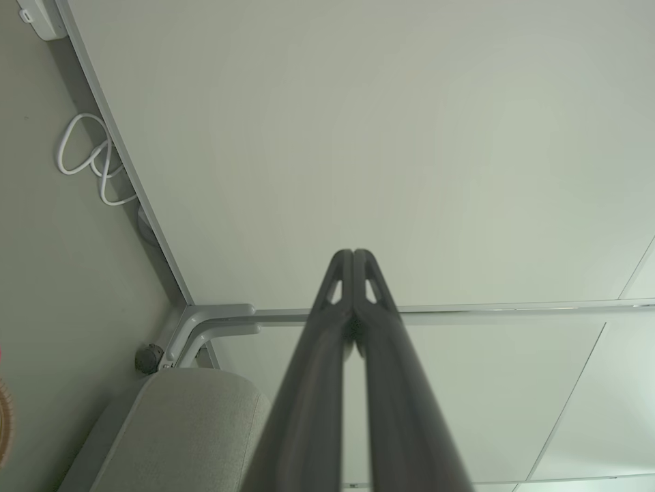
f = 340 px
The distance between the lens and the spot at pixel [3, 26] is 52.9 cm.
Between the spot at pixel [173, 180] and the spot at pixel [26, 290], the more distant from the lens is the spot at pixel [173, 180].
The 3D distance between the spot at pixel [26, 290] and the spot at pixel [622, 433] comes to 185.5 cm.
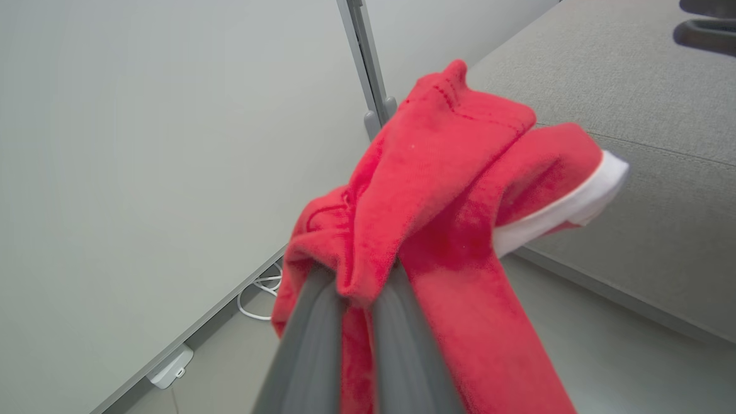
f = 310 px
The distance between the lens and the spot at pixel [260, 48] is 56.0 cm.
Between the spot at pixel [26, 244] and the spot at pixel [518, 148], the more distant from the lens is the spot at pixel [26, 244].
The 3D distance between the spot at pixel [356, 79] and the spot at pixel [289, 52] comes to 18.6 cm.
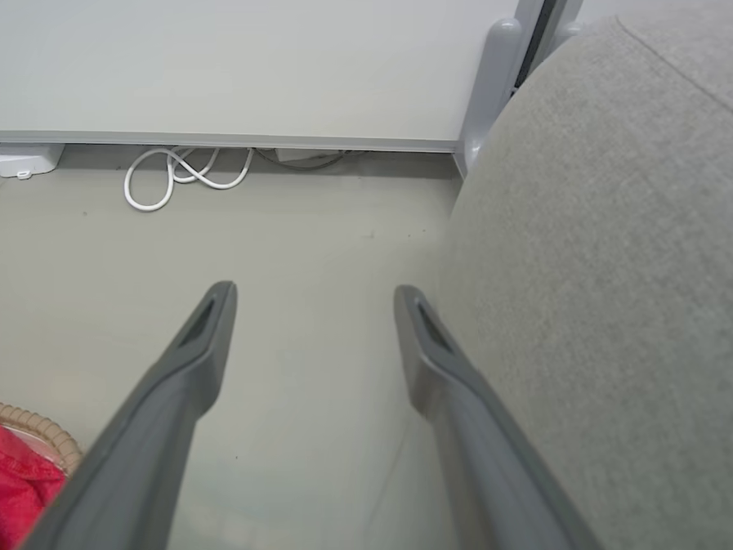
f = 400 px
The distance between the lens and the spot at pixel [719, 210] is 12.7 cm.
Between the spot at pixel [534, 104] and the spot at pixel [145, 128], the more distant from the lens is the spot at pixel [145, 128].
The 3D distance between the spot at pixel [519, 67] and the spot at pixel [242, 209] comes to 42.6 cm.
